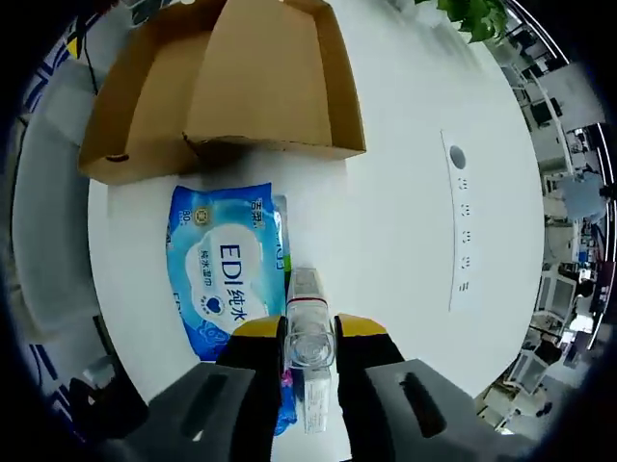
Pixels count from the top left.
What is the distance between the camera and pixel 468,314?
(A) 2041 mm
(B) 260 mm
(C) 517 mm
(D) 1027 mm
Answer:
B
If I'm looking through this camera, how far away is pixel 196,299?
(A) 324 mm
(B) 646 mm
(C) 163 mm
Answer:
C
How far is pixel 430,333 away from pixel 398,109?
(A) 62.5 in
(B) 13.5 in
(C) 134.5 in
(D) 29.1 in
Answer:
B
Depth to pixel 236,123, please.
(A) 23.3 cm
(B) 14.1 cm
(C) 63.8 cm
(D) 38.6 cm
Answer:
B
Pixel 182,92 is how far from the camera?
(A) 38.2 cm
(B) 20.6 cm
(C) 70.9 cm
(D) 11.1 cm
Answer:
D
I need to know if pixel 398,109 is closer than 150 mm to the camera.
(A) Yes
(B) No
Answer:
B
